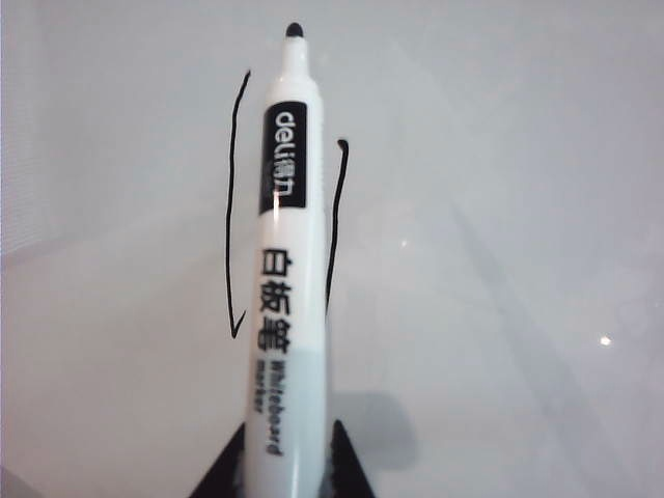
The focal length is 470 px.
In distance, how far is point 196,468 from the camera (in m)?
0.29

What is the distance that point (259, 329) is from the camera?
8.5 centimetres

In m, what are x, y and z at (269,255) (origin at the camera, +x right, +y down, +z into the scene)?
(-0.013, 0.002, 0.089)

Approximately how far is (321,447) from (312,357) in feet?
0.05

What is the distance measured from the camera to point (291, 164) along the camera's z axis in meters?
0.10

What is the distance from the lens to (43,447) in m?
0.39

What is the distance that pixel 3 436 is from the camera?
1.405ft

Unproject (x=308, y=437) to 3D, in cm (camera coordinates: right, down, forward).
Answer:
(-0.5, 3.3, 8.2)

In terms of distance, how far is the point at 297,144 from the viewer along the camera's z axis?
97mm

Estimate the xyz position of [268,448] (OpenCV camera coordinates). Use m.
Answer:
(-0.012, 0.034, 0.080)

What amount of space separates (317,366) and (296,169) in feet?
0.13

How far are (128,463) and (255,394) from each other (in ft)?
1.01

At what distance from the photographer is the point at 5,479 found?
1.505 feet

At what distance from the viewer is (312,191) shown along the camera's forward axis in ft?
0.31

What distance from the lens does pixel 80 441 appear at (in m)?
0.36

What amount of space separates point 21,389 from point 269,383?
0.39 m
